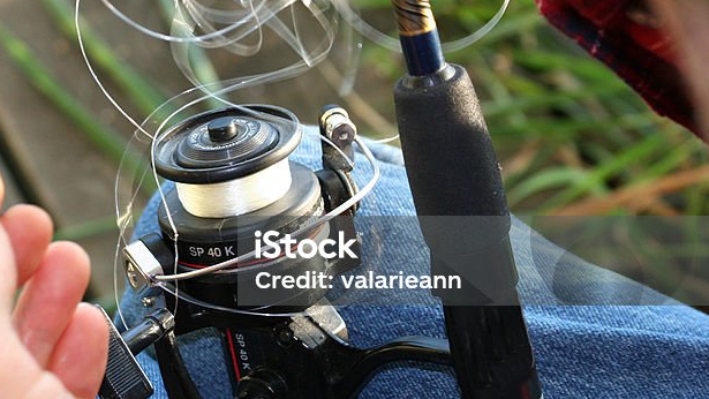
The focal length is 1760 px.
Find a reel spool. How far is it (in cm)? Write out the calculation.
Pixel: (243, 200)
Edge pixels: (218, 108), (277, 309)
Size in the image = sqrt((277 - 218)^2 + (309 - 108)^2) = 209 px
True size: about 7.5 cm
Distance from the camera = focal length * true size / size in the image = 1760 * 7.5 / 209 = 63.2 cm
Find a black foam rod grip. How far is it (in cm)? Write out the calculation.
Pixel: (458, 185)
Edge pixels: (427, 76), (488, 303)
Size in the image = sqrt((488 - 427)^2 + (303 - 76)^2) = 235 px
True size: about 8.1 cm
Distance from the camera = focal length * true size / size in the image = 1760 * 8.1 / 235 = 60.7 cm
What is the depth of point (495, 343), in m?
0.61
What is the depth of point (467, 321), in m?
0.61
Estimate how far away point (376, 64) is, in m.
1.12
